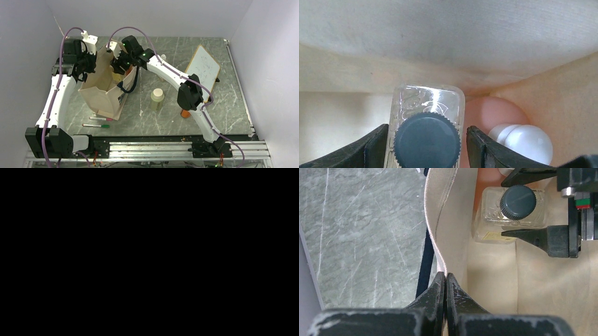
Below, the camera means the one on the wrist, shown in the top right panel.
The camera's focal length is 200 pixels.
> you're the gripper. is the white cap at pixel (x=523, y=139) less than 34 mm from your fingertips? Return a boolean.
false
